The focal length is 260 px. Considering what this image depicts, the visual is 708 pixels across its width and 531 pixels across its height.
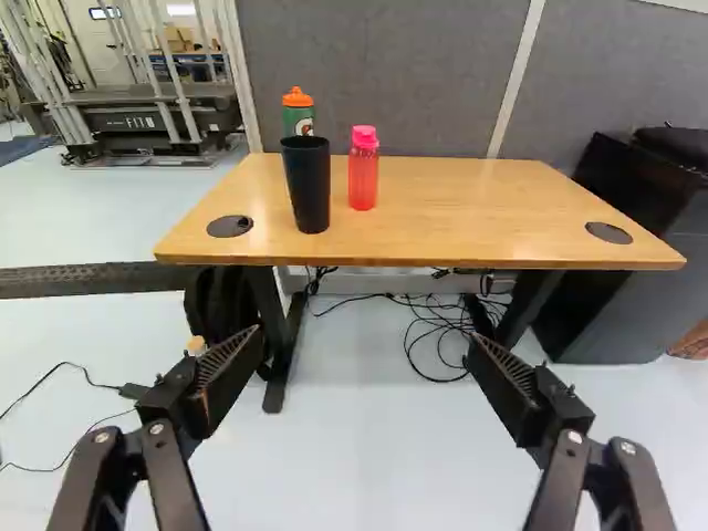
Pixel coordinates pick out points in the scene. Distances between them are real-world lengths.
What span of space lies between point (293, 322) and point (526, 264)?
99.6 cm

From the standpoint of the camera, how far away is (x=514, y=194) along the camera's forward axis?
0.747 m

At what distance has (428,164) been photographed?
0.908m

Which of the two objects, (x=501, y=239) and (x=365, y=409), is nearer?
(x=501, y=239)

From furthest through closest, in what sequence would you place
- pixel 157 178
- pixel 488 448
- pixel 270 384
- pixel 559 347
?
1. pixel 157 178
2. pixel 559 347
3. pixel 270 384
4. pixel 488 448

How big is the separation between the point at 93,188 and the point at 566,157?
3542 mm

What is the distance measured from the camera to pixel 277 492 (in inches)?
30.62

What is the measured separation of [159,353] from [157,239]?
100.6 cm

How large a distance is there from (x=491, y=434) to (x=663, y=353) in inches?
33.68

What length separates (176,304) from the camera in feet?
4.386

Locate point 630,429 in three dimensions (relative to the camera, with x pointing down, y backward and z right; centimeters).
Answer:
(56.2, -92.0, 97.0)

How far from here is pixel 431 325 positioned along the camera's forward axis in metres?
1.250

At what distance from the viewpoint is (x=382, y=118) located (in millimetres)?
910

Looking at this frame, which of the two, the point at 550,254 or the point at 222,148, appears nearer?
the point at 550,254

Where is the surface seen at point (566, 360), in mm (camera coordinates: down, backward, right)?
(359, -1101, 863)

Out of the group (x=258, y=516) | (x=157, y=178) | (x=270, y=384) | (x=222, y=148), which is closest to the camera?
(x=258, y=516)

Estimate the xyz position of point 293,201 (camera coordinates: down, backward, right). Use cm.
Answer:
(-14.6, -52.2, -13.8)

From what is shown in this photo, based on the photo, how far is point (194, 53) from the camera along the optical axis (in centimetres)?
416.7

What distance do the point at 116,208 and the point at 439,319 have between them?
259.0 cm

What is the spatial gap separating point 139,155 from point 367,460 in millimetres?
3655

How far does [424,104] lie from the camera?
34.93 inches

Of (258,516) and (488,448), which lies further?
(488,448)

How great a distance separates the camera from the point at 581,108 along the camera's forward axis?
0.899 meters
